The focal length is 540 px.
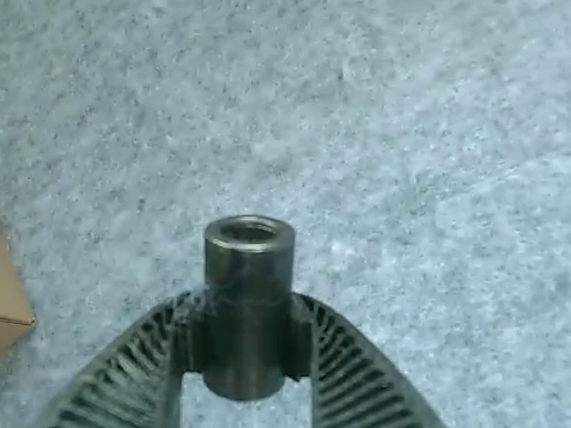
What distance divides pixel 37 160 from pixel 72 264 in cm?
5.5

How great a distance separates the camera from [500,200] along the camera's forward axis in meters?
0.170

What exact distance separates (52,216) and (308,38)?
0.127 metres

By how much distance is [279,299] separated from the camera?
0.361 feet

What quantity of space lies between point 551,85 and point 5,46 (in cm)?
24.6

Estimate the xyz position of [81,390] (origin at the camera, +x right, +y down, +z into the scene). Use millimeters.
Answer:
(-33, 29, 88)

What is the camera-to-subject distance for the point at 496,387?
15.4 centimetres

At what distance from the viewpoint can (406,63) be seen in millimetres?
195

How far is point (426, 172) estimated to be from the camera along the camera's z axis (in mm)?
180

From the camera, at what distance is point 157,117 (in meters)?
0.222

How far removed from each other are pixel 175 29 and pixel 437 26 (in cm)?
11.1

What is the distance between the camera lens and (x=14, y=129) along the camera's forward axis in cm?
24.5

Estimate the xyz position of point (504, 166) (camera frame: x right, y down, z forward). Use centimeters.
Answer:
(7.0, -1.5, 17.3)

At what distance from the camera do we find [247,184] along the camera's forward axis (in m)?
0.199

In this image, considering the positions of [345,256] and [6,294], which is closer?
[345,256]

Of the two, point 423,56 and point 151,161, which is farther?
point 151,161

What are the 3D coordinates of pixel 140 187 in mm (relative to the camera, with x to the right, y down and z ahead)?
(-57, -11, 213)

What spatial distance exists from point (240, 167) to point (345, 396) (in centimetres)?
12.3

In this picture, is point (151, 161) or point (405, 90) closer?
point (405, 90)

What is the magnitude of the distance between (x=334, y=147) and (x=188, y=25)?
93 mm

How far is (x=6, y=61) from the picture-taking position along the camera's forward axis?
0.860 feet

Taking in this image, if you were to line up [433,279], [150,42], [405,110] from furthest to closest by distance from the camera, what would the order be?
[150,42], [405,110], [433,279]

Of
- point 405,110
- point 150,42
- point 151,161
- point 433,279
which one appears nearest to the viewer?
point 433,279
